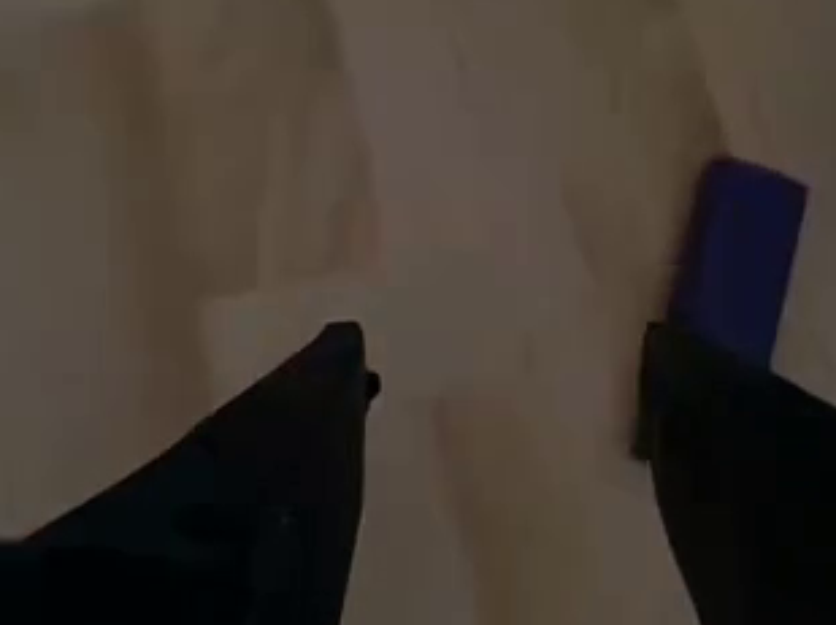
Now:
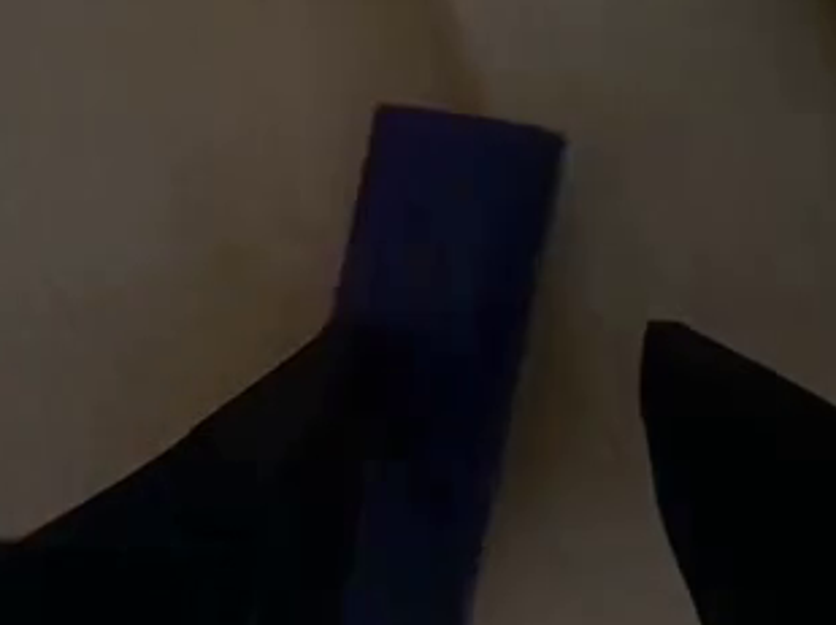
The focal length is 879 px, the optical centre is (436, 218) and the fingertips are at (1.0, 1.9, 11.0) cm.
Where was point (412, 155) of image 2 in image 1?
[733, 190]
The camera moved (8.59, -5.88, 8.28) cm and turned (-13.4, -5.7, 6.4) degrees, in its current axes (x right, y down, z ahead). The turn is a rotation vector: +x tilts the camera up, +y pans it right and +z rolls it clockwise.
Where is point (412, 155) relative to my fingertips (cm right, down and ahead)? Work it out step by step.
Match in image 1: (733, 190)
Lens distortion: small
Corrected for the turn = (733, 190) rotated by (13.4, 5.7, -6.4) degrees = (832, -68)
Disparity in x = 832 - 412 = 420 px
Pixels from centre = 832 - 436 = 396 px
Depth = (focal length · move right - pixels from centre · move ahead) / disparity = (879 · 8.59 - 396 · 8.28) / 420 = (7550.61 - 3278.88) / 420 = 4271.73 / 420 = 10.2 cm
Right of the camera = (x - centre x) · depth / focal length = (412 - 436) · 10.2 / 879 = -0.3 cm
Down from the camera = (y - centre y) · depth / focal length = (155 - 218) · 10.2 / 879 = -0.7 cm
Offset = (right, down, depth) - fingertips = (-0.3, -0.7, 10.2) - (1.0, 1.9, 11.0) = (-1.3, -2.6, -0.8) cm
Between the fingers? no
